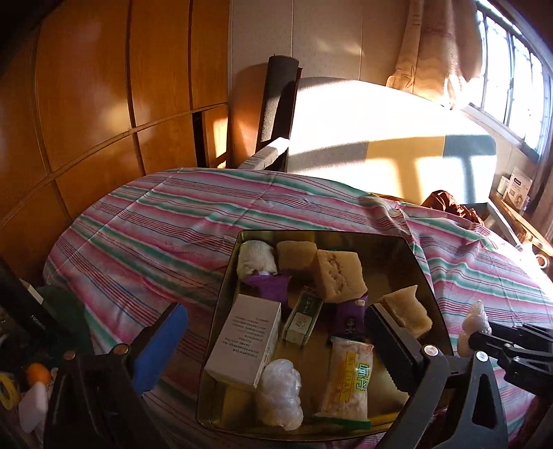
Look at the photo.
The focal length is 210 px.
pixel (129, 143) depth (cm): 61.4
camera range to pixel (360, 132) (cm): 81.7
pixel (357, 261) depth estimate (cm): 26.1
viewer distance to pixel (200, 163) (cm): 110.5
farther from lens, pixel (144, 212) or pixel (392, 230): pixel (144, 212)
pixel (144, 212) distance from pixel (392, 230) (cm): 56.9
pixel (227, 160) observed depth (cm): 135.5
